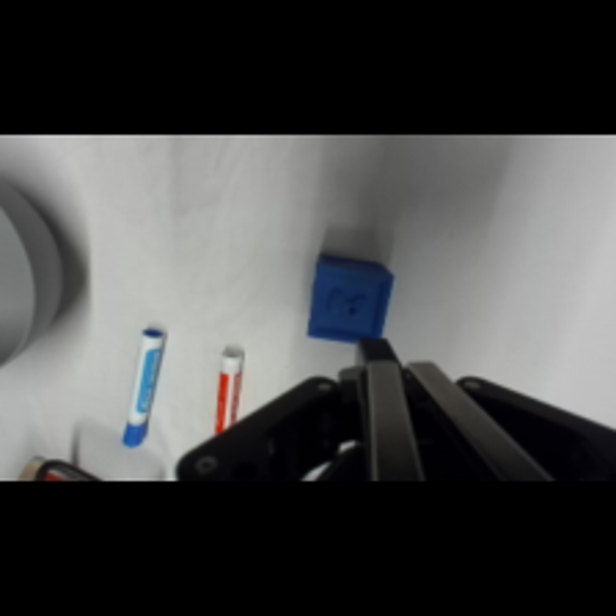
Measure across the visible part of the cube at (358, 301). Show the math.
True size ~ 4.9 cm
Endpoints: (315, 295), (385, 306)
Size in pixels = sqrt((385 - 315)**2 + (306 - 295)**2) = 71 px
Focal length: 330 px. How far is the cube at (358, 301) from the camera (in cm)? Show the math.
Depth = focal length * true size / size in pixels = 330 * 4.9 / 71 = 22.8 cm
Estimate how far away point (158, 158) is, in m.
0.260
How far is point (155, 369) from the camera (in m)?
0.299
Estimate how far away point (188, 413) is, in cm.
31.9
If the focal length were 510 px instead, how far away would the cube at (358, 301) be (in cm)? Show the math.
Depth = focal length * true size / size in pixels = 510 * 4.9 / 71 = 35.2 cm
